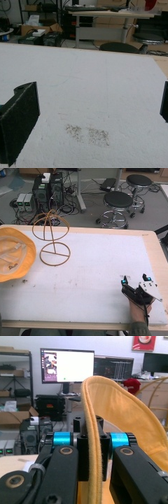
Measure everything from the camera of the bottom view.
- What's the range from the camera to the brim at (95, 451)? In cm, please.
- 7.8 cm.
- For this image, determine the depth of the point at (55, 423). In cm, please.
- 271.7 cm.
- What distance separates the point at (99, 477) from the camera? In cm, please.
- 7.2 cm.
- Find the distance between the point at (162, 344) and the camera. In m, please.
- 3.312 m.
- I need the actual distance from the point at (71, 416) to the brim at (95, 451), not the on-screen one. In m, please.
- 1.862 m.
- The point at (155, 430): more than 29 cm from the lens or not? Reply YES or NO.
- NO.
